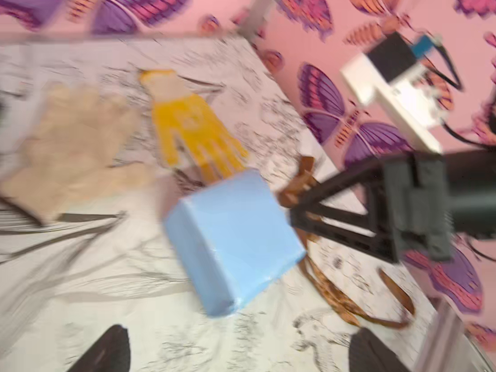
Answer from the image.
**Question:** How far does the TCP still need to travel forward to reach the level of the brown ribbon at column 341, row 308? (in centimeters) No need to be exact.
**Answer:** 28

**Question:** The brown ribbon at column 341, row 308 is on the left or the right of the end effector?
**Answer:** right

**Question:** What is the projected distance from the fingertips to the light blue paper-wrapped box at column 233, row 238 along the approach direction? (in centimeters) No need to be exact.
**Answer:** 22

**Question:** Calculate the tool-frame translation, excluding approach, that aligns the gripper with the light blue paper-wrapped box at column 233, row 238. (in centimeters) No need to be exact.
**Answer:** 1 left; 14 down

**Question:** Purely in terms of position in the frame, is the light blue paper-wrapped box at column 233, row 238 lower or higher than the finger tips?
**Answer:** higher

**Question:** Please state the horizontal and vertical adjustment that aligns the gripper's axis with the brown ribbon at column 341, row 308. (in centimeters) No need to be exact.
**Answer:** 16 right; 31 down

